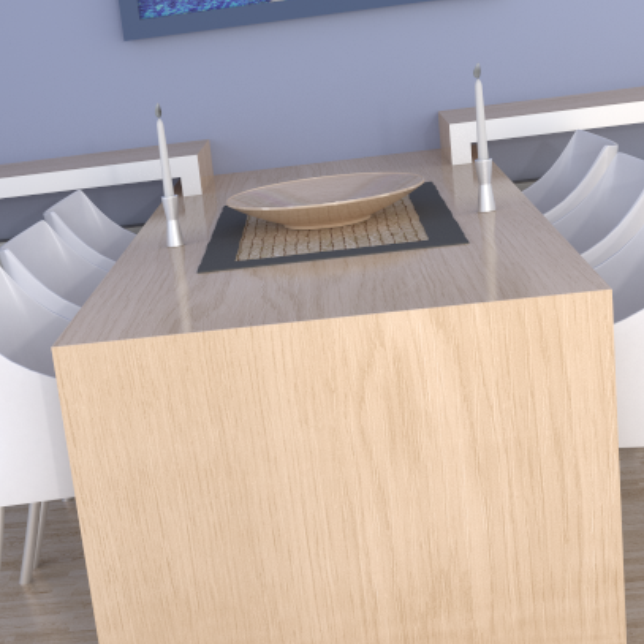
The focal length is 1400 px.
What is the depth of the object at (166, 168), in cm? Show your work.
Endpoints: (159, 107), (175, 247)
Real size: about 34.6 cm
Apparent size = sqrt((175 - 159)^2 + (247 - 107)^2) = 141 px
Distance = focal length * real size / apparent size = 1400 * 34.6 / 141 = 343.5 cm
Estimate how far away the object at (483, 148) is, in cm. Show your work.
Endpoints: (480, 67), (487, 212)
Real size: about 34.6 cm
Apparent size = sqrt((487 - 480)^2 + (212 - 67)^2) = 145 px
Distance = focal length * real size / apparent size = 1400 * 34.6 / 145 = 334.1 cm
